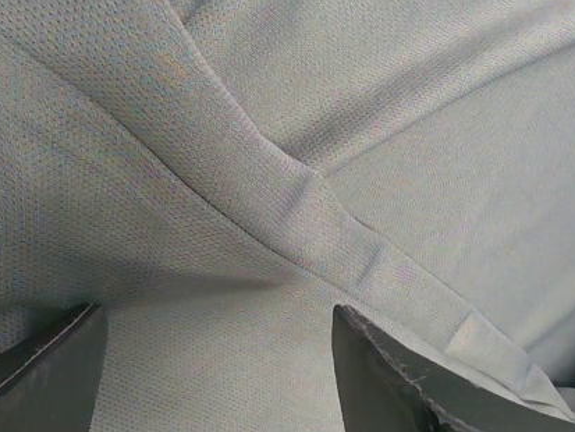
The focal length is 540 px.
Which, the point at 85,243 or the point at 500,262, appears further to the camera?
the point at 500,262

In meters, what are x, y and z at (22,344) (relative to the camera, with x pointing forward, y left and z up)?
(0.106, 0.054, -0.026)

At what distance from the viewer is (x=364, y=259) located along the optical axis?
195mm

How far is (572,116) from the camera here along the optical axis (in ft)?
0.80

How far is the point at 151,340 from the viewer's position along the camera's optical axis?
0.514 feet

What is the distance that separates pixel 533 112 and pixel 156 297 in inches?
6.65

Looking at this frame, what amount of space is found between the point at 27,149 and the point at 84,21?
0.03 metres

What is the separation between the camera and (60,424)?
4.21 inches

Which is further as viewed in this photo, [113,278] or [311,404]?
[311,404]

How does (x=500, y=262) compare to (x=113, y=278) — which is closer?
(x=113, y=278)

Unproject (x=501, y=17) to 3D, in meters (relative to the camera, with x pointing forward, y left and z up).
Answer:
(0.202, -0.077, 0.071)

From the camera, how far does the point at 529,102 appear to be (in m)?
0.22

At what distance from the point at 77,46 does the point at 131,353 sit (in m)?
0.09

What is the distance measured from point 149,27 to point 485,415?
10.8 centimetres

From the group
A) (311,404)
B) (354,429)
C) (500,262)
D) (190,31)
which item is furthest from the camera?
(500,262)

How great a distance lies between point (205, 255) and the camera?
0.16 m

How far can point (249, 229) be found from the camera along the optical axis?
0.527 feet

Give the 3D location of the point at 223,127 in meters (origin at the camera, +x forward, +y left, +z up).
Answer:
(0.147, 0.018, 0.024)

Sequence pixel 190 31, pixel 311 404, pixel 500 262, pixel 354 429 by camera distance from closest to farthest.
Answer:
pixel 354 429
pixel 190 31
pixel 311 404
pixel 500 262

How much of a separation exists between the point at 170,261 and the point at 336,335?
5.0 centimetres

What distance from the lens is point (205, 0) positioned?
0.459 feet

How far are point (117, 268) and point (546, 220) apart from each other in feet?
0.64

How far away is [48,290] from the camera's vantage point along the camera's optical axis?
137 mm
